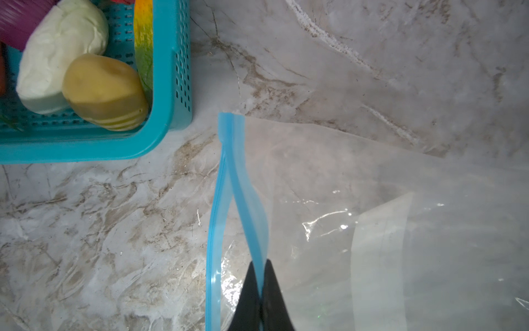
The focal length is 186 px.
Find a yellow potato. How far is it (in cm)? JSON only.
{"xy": [103, 91], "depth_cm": 17.3}
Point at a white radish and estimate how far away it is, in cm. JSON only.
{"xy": [61, 54], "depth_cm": 18.7}
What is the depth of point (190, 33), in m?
0.219
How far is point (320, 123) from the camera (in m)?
0.206
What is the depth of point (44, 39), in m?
0.179
